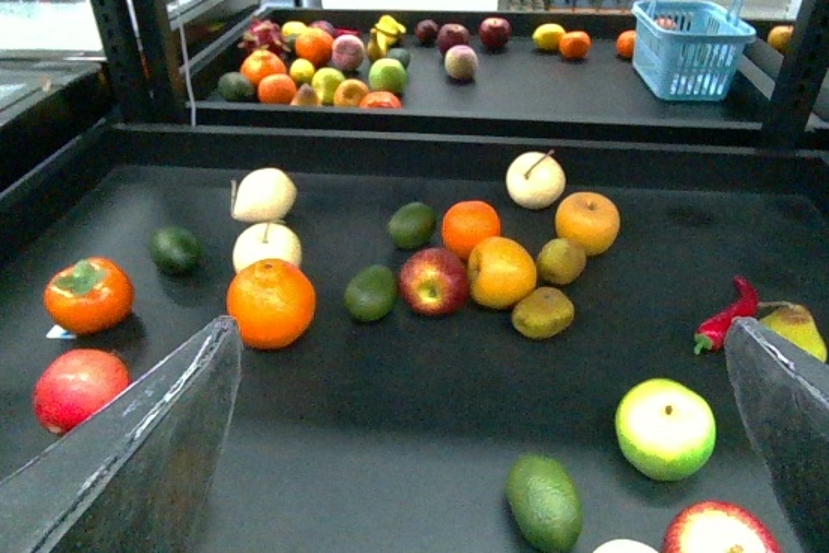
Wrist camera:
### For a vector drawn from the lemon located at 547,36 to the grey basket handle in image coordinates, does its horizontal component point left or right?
right

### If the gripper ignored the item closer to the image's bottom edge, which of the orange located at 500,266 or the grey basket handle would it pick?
the grey basket handle

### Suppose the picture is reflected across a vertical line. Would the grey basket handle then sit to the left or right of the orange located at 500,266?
left

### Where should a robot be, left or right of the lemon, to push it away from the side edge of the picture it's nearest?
right

